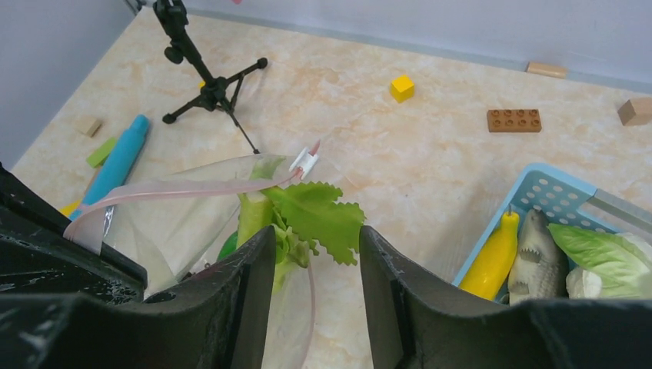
the grey fish fingertip range ... 11.9 in.
